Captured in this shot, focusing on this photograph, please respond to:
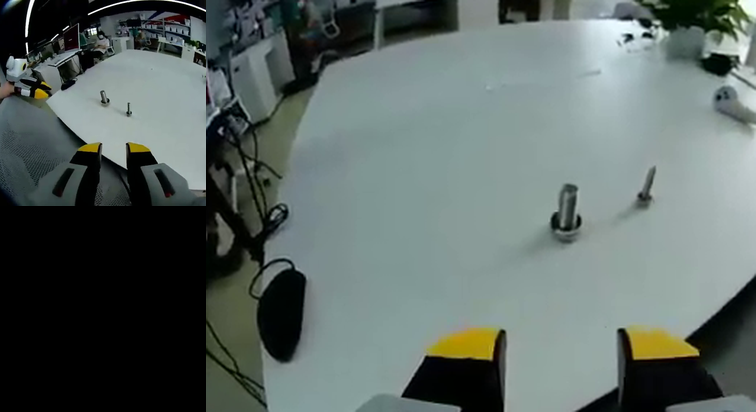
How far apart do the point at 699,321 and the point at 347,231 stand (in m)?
0.422

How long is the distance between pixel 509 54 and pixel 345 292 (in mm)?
748

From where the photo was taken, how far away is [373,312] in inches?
11.63

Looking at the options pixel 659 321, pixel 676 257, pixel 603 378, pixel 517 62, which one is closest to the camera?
pixel 603 378

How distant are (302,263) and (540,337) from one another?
0.306m

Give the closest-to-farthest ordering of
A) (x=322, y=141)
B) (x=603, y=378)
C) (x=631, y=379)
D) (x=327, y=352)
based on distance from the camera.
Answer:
(x=631, y=379) < (x=603, y=378) < (x=327, y=352) < (x=322, y=141)

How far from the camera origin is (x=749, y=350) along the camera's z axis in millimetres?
191

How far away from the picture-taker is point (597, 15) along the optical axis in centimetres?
288.6

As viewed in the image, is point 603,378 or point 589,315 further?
point 589,315

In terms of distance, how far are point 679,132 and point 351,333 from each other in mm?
588

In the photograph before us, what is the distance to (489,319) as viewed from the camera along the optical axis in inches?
10.90

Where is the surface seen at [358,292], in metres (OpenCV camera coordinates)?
(-0.139, 0.093, 0.314)

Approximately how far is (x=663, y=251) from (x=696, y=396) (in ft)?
0.935

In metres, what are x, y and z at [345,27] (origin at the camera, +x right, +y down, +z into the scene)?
(-2.537, -2.924, 4.317)

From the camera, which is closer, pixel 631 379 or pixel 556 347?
pixel 631 379

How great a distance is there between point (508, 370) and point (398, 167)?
1.085ft

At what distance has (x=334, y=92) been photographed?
0.751m

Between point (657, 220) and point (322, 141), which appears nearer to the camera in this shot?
point (657, 220)

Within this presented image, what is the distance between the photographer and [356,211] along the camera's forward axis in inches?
15.87

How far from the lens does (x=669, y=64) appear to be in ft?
2.395

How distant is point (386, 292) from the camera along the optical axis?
1.022 feet

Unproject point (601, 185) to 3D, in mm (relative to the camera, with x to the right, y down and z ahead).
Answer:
(159, -28, 385)

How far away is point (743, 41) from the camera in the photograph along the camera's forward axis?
0.776m
